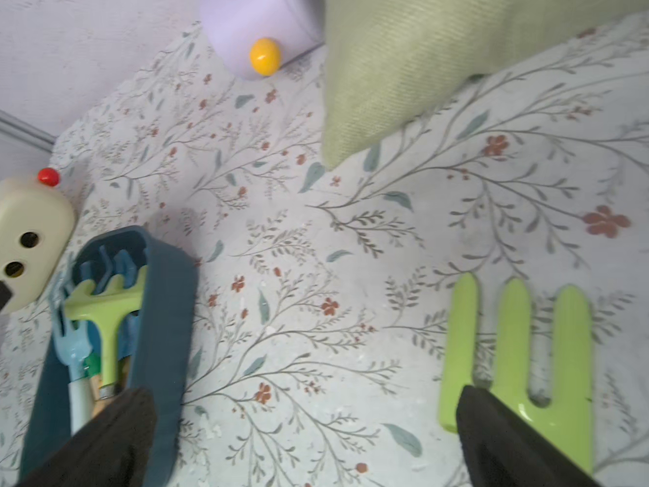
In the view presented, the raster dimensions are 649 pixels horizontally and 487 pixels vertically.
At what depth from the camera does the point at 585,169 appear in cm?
20.8

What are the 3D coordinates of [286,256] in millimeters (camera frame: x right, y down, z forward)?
(-36, 10, 303)

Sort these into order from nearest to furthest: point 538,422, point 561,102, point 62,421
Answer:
point 538,422 < point 561,102 < point 62,421

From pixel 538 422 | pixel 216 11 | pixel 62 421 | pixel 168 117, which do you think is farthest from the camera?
pixel 168 117

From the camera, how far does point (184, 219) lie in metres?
0.39

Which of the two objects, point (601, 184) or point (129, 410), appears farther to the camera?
point (601, 184)

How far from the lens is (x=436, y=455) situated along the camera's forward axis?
21.2 centimetres

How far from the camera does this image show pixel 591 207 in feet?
0.66

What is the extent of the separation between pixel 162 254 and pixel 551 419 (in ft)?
1.02

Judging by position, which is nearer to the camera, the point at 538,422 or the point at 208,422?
the point at 538,422

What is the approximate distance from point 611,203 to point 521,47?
0.321 feet

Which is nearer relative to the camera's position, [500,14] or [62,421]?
[500,14]

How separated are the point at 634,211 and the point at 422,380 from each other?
150 millimetres

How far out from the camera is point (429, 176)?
0.26m

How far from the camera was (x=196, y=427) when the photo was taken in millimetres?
306

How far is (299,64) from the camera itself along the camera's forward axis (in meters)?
0.36

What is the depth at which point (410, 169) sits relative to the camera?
0.26 m

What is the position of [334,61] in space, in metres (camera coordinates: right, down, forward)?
(0.006, -0.108, 0.202)

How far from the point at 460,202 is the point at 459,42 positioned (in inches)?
4.01

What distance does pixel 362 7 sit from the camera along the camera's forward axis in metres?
0.18

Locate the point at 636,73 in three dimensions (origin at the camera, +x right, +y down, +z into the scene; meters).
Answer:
(0.189, -0.097, 0.206)

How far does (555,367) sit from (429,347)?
0.07 meters

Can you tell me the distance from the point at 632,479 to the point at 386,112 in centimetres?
20.8
